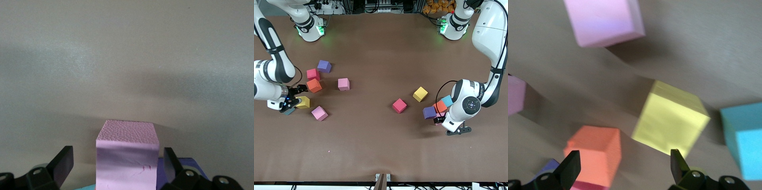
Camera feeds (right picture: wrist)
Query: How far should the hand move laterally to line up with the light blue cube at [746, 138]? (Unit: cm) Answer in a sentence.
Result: Taken left-right from the claw, the light blue cube at [746, 138] is located 11.7cm to the right.
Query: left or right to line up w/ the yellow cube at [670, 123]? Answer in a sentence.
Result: To center on the yellow cube at [670, 123], the arm must translate right.
